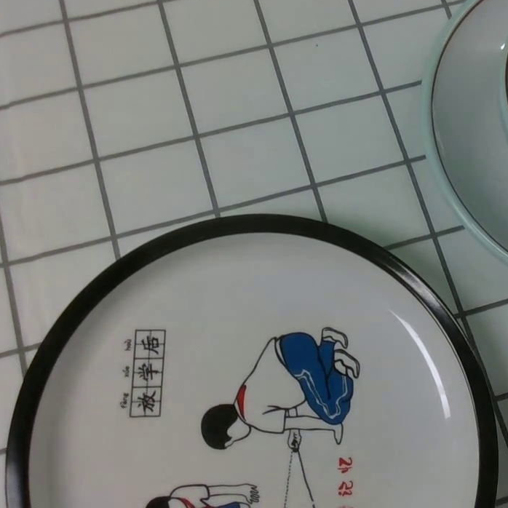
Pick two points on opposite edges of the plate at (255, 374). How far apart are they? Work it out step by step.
Physical span ≈ 17.7 cm
Opposite edges: (33, 361), (477, 361)
Span in pixels = 477 - 33 = 444 px
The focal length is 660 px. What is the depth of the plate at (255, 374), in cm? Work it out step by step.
Distance = focal length · physical span / span in pixels = 660 · 17.7 / 444 = 26.3 cm
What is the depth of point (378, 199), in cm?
31.3
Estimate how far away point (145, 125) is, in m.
0.316
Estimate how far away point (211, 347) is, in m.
0.281
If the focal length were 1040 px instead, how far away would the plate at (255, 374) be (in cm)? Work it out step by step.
Distance = focal length · physical span / span in pixels = 1040 · 17.7 / 444 = 41.5 cm
